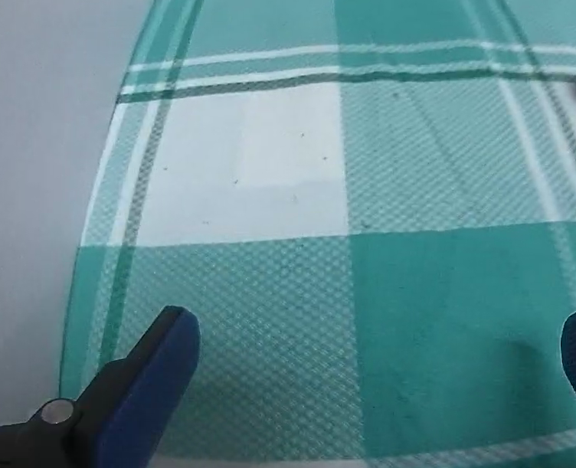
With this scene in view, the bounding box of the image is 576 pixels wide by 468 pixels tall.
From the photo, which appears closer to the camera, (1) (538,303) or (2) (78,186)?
(1) (538,303)

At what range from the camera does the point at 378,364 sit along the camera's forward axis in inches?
5.14

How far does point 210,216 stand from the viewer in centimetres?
16.7

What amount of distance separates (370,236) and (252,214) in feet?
0.136

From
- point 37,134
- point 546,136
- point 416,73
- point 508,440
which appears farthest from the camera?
point 416,73

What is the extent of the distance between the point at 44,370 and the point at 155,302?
45mm

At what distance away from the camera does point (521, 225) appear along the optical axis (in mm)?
146

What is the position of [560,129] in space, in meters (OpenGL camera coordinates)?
(0.110, 0.042, -0.167)

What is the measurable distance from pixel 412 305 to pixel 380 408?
0.034 meters

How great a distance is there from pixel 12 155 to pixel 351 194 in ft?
0.375

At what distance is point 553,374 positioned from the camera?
4.68 inches

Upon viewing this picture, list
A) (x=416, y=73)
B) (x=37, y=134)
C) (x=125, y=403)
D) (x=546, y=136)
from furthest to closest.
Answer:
1. (x=416, y=73)
2. (x=546, y=136)
3. (x=37, y=134)
4. (x=125, y=403)

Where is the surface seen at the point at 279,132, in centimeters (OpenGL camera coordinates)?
(-0.4, 4.0, -18.4)

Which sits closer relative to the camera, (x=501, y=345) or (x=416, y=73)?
(x=501, y=345)

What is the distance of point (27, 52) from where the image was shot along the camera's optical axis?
0.432 ft

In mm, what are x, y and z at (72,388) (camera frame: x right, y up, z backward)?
(-72, -51, -139)

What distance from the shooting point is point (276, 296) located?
14.7 centimetres

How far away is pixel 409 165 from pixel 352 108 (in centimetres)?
3.7

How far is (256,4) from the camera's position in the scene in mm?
239

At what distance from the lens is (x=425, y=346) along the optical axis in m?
0.131

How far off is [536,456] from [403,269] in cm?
7.1

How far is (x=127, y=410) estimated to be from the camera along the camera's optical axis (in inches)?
3.22

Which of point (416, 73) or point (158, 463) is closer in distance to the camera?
point (158, 463)
